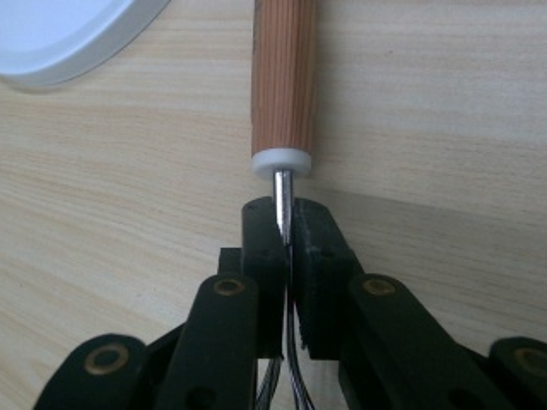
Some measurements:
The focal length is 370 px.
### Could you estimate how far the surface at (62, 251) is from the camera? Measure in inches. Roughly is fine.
6

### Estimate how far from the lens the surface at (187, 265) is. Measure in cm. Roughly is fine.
14

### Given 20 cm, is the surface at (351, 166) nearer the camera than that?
Yes.

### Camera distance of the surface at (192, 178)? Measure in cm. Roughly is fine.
14

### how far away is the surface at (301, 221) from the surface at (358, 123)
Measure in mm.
46

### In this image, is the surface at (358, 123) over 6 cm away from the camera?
Yes.

